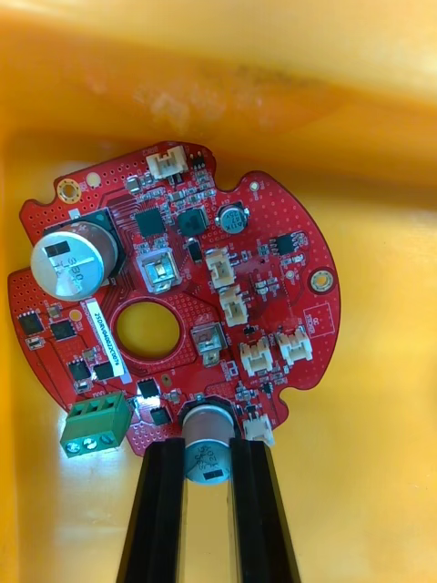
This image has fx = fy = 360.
**Question:** Check whether the distance from the camera to the point at (370, 355) exceeds 23 centimeters. Answer yes or no.
**Answer:** no

**Question:** Which of the point at (370, 322) and the round red circuit board near (173, 301) is the camera farther from?
**Answer:** point at (370, 322)

**Question:** Who is nearer to the camera, the point at (330, 375) or the point at (64, 146)?
**Answer:** point at (64, 146)

